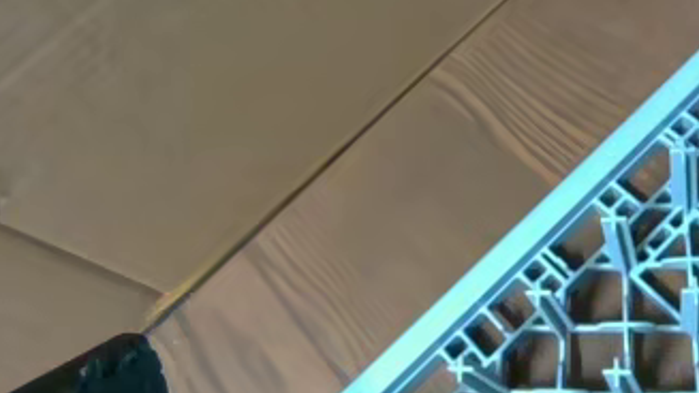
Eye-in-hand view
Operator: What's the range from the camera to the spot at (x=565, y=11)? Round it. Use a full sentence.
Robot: Relative to the camera, the spot at (x=565, y=11) sits at a depth of 0.51 m.
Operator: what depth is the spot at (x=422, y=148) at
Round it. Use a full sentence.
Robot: In camera coordinates, the spot at (x=422, y=148) has a depth of 0.52 m.
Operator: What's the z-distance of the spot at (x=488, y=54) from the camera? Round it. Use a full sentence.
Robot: From the lens, the spot at (x=488, y=54) is about 0.53 m away.
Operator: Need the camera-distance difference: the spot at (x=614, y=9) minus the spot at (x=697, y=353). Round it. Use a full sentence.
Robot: The offset in depth of the spot at (x=614, y=9) relative to the spot at (x=697, y=353) is 0.12 m.
